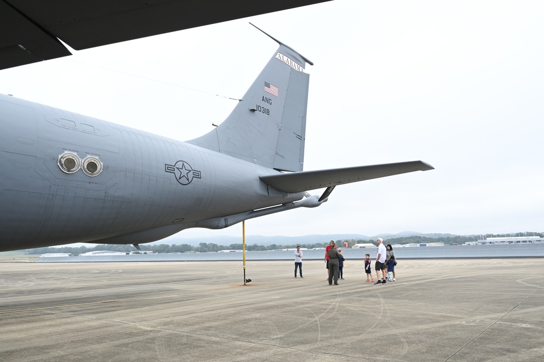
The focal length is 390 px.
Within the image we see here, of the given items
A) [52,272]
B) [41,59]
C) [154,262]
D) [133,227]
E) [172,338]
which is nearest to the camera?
[41,59]

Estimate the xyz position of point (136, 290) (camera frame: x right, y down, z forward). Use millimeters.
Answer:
(-4597, 3726, 13328)

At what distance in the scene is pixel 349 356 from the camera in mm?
4598

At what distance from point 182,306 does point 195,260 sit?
51.0 metres

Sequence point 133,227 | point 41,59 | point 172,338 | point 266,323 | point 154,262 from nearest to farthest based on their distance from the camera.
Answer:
point 41,59
point 172,338
point 266,323
point 133,227
point 154,262

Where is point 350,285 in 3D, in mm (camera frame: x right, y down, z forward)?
(2713, 3593, 13453)

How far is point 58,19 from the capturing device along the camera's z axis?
12.9ft

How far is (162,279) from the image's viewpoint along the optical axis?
18.8 metres

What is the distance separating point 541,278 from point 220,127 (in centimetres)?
1256

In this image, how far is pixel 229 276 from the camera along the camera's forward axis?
19125 mm

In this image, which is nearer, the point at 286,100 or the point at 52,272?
the point at 286,100

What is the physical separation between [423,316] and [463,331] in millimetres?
1349

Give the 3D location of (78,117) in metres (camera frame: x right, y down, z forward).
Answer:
(-4.45, -1.46, 8.99)

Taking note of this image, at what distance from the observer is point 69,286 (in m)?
16.2

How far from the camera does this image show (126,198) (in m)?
9.22

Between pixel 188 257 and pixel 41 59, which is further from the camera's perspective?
pixel 188 257

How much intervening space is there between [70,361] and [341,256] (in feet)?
42.3

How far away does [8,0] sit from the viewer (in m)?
3.60

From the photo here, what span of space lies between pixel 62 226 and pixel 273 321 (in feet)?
16.5

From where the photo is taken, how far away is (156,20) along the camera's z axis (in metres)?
3.95

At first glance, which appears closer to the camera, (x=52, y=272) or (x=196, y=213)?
(x=196, y=213)

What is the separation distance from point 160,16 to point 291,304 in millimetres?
6874

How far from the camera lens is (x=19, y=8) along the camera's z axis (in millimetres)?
3734
